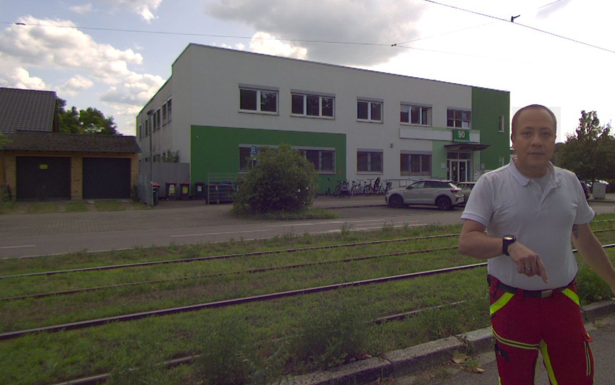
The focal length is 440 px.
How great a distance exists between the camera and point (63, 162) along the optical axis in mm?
25697

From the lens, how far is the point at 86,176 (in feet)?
86.2

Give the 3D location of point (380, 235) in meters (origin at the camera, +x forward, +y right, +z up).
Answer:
(10.43, 1.74, -0.96)

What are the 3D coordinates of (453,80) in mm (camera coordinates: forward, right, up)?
(37460, 12849, 9400)

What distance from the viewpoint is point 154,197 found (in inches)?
965

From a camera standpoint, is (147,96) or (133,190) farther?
(147,96)

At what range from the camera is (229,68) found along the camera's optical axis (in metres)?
29.0

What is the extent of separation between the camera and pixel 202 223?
15342 millimetres

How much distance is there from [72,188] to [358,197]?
51.6ft

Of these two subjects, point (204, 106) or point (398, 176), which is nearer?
point (204, 106)

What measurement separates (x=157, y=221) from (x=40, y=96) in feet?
74.7

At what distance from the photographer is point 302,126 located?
103 feet

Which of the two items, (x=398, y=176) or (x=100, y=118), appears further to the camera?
(x=100, y=118)

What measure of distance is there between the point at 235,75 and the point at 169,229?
58.2ft

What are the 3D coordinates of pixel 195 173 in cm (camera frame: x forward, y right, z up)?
(2839, -678, 118)

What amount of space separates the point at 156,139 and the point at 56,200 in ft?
54.5

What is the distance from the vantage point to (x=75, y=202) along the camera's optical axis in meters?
22.6

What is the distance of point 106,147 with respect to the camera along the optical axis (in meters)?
25.7

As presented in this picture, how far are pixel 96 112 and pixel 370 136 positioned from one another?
27178 millimetres

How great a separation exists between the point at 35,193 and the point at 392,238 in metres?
22.3

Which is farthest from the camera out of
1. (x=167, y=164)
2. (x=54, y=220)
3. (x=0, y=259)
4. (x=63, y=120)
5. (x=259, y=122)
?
(x=63, y=120)

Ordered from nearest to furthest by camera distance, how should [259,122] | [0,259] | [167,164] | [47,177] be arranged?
[0,259] → [47,177] → [167,164] → [259,122]

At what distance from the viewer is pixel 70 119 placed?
1693 inches
